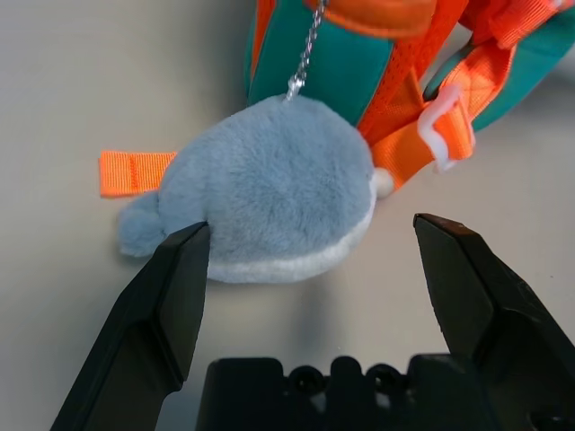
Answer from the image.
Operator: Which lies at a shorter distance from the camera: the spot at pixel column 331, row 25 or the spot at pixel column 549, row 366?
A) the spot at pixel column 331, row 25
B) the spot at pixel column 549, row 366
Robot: B
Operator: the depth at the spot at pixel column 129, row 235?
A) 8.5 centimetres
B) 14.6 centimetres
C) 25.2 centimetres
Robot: B
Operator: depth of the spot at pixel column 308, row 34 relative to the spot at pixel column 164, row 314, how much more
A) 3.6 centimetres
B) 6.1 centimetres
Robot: B
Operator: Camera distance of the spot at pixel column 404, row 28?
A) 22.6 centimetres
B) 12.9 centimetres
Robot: B
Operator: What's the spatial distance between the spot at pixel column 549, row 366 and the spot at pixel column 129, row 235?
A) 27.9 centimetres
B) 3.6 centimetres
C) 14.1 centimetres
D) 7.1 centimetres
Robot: C
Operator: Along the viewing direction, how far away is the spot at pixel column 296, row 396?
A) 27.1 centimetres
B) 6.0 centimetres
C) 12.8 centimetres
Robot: B
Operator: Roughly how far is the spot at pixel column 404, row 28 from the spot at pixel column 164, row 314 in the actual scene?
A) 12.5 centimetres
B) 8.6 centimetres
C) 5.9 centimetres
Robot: A
